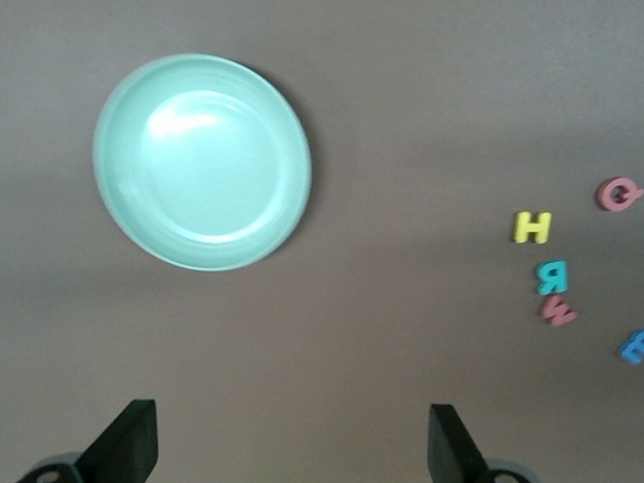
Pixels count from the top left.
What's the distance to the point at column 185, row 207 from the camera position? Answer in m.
Approximately 0.463 m.

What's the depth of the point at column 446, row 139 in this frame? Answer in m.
The camera is 0.443 m from the point at column 446, row 139.

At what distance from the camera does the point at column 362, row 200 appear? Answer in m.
The point at column 362, row 200 sits about 0.461 m away.

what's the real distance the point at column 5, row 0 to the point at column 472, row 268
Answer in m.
~0.508 m

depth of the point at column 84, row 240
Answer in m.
Roughly 0.480 m from the viewpoint.

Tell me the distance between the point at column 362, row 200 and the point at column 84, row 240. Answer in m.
About 0.291 m apart.

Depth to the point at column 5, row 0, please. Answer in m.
Looks like 0.420 m.

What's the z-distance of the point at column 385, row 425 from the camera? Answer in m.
That's 0.531 m.

